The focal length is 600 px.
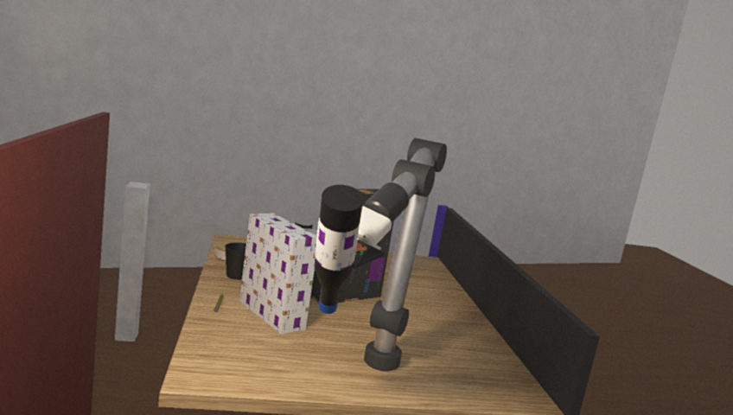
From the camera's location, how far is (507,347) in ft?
4.708

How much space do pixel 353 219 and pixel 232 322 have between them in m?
0.614

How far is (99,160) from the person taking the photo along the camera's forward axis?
5.829ft

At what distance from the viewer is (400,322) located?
120.6cm

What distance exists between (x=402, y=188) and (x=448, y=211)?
1.022 metres

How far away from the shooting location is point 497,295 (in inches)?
60.99

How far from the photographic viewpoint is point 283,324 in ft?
4.306

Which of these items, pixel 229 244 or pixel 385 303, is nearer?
pixel 385 303

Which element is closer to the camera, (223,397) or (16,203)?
(223,397)

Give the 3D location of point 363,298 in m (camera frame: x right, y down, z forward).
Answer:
(-0.008, 0.242, 1.591)

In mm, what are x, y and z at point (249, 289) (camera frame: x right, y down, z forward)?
(-276, 192, 1415)

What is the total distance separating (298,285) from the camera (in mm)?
1309

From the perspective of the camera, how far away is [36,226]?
133.1 centimetres

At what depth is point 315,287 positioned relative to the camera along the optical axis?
5.012 feet

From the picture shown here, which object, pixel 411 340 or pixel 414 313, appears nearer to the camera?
pixel 411 340

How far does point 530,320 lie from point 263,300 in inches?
23.87

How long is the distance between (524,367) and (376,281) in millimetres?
445
